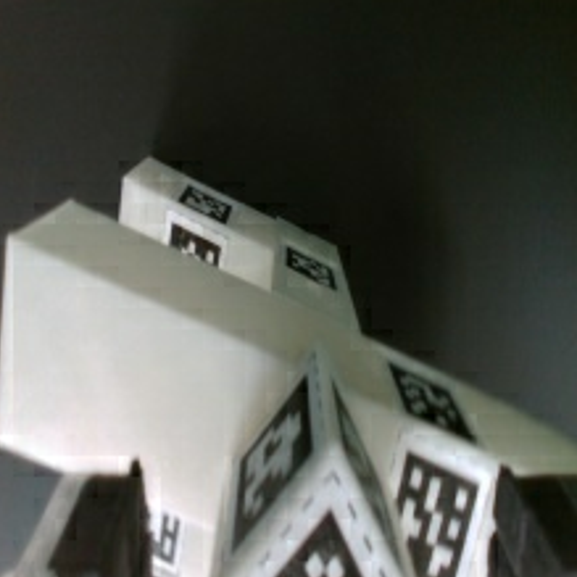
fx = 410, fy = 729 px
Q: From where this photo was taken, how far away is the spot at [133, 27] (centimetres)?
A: Its depth is about 18.5cm.
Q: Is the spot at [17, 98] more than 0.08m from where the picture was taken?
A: yes
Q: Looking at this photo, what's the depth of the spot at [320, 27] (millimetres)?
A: Depth: 186mm.
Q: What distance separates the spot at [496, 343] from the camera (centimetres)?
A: Estimated at 20.9cm.
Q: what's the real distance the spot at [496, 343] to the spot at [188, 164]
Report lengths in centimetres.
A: About 15.9cm, straight-line.
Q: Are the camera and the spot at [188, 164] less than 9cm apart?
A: no
